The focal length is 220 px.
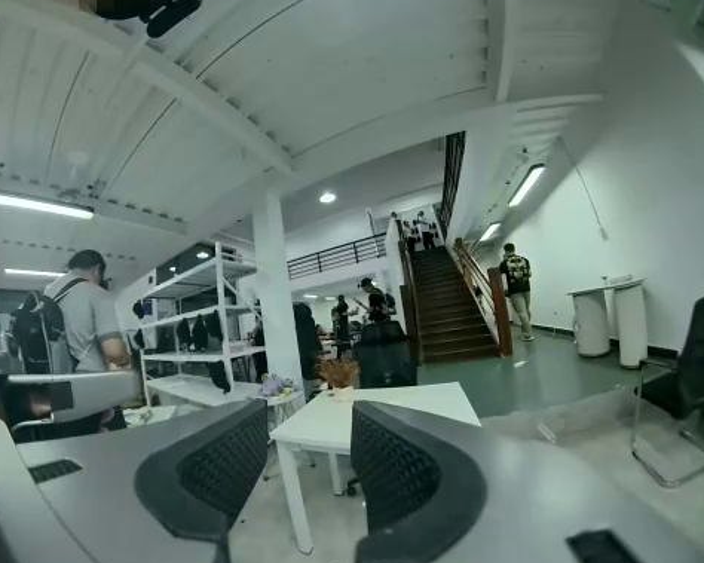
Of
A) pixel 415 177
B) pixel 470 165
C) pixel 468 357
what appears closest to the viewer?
pixel 470 165

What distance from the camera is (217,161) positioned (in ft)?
5.79

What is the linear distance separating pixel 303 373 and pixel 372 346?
0.94 m

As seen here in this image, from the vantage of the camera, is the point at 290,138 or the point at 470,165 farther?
the point at 470,165

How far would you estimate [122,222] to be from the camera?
1.75 metres

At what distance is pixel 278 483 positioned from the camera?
1.26 metres

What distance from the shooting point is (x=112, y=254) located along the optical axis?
253.4 centimetres

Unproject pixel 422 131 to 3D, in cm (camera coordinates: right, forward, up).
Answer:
(62.9, 170.5, 125.6)

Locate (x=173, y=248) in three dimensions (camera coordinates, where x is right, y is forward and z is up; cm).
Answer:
(-278.4, 282.5, 54.8)

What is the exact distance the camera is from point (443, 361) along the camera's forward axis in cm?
328.0

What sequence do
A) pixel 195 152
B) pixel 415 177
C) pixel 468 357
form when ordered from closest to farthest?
pixel 195 152 < pixel 468 357 < pixel 415 177

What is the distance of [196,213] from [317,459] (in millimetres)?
3176

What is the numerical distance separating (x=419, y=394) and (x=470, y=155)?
9.583 feet

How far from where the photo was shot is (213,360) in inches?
59.73

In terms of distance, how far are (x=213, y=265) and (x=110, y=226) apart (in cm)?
215.6

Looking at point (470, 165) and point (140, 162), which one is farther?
point (470, 165)

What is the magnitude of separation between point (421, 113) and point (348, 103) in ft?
2.02

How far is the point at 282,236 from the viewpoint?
2.22 m

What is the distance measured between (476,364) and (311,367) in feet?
7.22

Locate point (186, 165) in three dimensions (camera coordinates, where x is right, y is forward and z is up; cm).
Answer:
(-154.3, 165.7, 115.0)

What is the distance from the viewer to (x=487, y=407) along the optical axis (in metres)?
1.62

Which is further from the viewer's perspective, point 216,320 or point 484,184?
point 484,184

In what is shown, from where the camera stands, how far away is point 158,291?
2.03 meters
